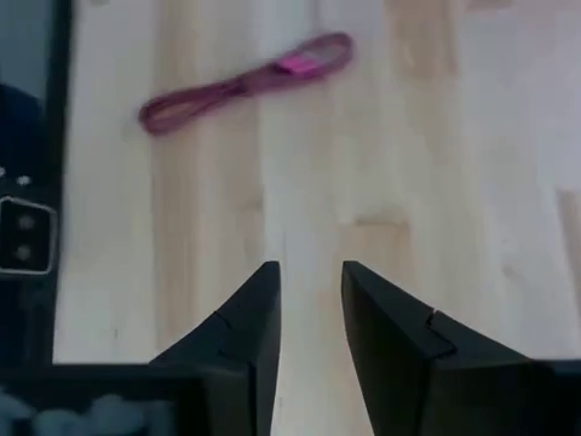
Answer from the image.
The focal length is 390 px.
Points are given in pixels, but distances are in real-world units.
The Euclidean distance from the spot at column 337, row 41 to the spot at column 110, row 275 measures 9 inches.
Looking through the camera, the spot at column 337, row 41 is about 10 inches away.
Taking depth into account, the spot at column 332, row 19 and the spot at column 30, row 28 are 9 inches apart.
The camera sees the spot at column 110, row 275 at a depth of 10 inches.
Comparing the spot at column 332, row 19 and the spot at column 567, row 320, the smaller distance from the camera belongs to the spot at column 567, row 320.
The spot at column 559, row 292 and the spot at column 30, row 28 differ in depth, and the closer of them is the spot at column 559, row 292.
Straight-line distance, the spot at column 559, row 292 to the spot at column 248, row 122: 8 inches.
